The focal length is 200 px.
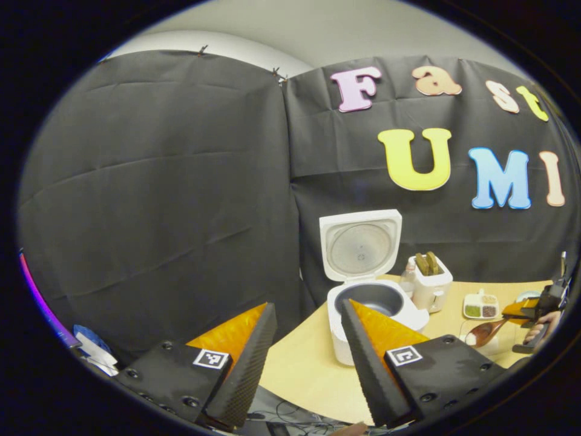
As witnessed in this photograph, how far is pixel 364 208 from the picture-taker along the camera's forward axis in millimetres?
949

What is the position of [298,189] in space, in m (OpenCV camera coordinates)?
(0.048, -0.199, 1.164)

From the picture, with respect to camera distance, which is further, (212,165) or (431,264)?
(212,165)

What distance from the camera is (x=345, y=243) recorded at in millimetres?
587

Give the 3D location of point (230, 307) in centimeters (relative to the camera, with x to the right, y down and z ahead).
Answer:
(-29.7, 48.7, 81.6)

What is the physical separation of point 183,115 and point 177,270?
0.73 meters

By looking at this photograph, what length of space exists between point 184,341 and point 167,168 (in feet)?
2.76

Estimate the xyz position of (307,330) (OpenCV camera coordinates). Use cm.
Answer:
(5.4, 46.9, 60.0)

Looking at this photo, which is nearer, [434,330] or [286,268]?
[434,330]

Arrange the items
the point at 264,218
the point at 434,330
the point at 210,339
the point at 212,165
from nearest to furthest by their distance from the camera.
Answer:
1. the point at 210,339
2. the point at 434,330
3. the point at 212,165
4. the point at 264,218

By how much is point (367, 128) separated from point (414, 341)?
103.1 cm

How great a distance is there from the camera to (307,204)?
1150 mm

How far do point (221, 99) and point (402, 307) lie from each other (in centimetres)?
123.2

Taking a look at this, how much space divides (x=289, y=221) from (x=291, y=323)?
76.6 cm

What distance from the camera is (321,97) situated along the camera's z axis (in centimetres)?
95.4

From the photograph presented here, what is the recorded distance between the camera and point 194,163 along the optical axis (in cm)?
71.0

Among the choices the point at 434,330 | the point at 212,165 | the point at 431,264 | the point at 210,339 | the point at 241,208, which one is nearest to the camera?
the point at 210,339

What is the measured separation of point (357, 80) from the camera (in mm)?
781

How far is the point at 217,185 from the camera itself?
0.80 m

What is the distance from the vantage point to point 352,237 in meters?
0.58

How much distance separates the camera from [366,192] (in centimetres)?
92.6

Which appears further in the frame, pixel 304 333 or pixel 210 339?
pixel 304 333

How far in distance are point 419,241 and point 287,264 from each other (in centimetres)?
75.3
